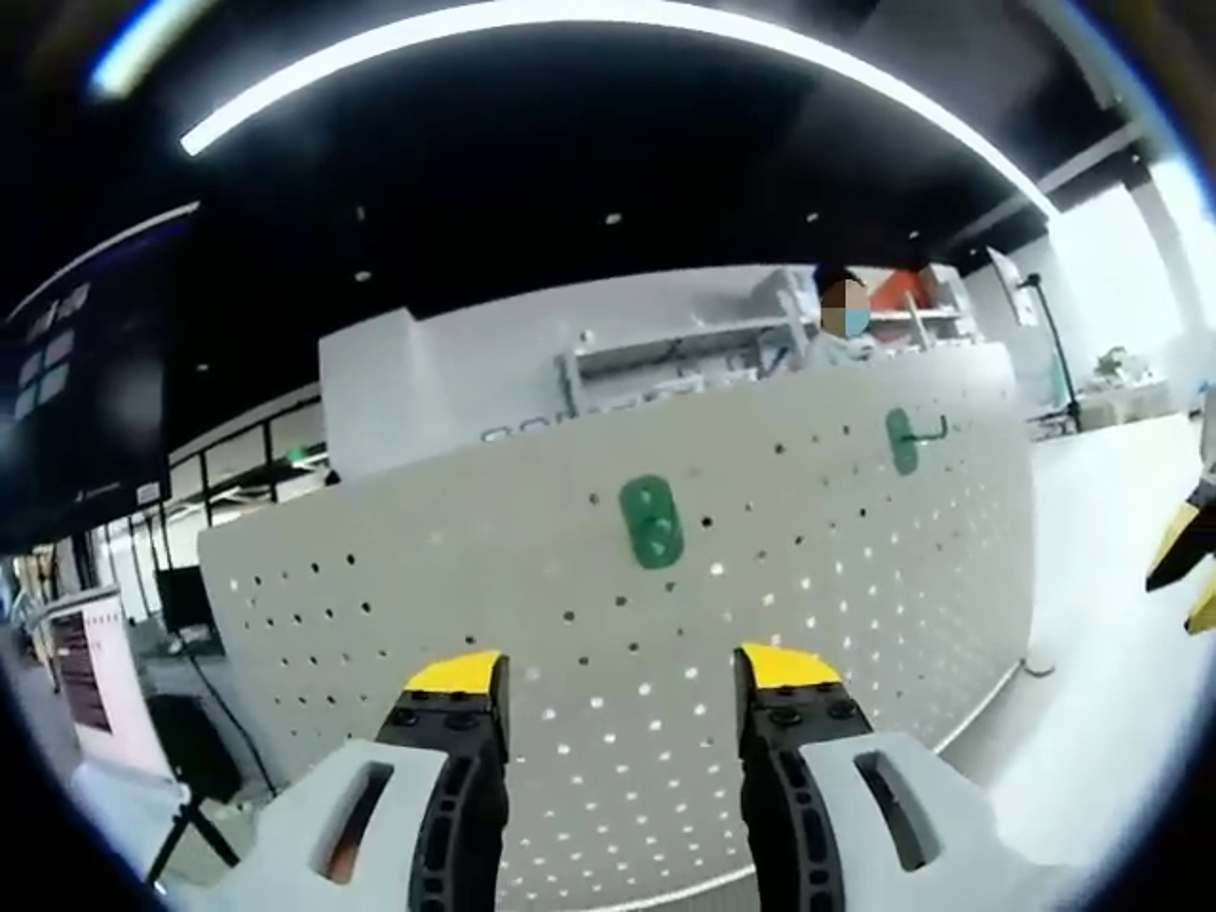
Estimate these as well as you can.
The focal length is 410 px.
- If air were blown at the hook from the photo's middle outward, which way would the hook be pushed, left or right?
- Right.
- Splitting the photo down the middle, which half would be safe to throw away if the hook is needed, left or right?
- Left.
